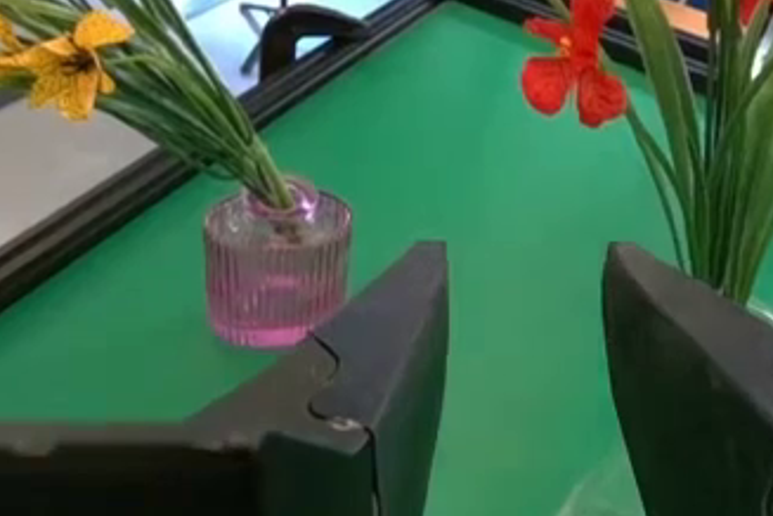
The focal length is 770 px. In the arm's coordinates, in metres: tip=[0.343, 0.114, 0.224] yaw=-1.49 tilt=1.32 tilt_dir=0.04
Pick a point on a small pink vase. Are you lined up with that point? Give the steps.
Small pink vase: at (275, 261)
Where the gripper would land if lowered vertically: below the picture
Error right in the picture: about -0.066 m
Error up in the picture: about 0.170 m
Picture right, in the arm's axes = (cos(yaw), sin(yaw)) = (cos(-1.49), sin(-1.49)) = (0.081, -0.997)
Picture up, in the arm's axes = (-sin(yaw), cos(yaw)) = (0.997, 0.081)
Move = error right * picture right + error up * picture up = -0.066 * (0.081, -0.997) + 0.170 * (0.997, 0.081) = (0.164, 0.080) m
New position = tip + move = (0.343, 0.114) + (0.164, 0.080) = (0.507, 0.194) m
Distance to move = sqrt(0.164^2 + 0.080^2) = 0.182 m
Lined up (within 0.02 m)? 0.182 >= 0.02, so no
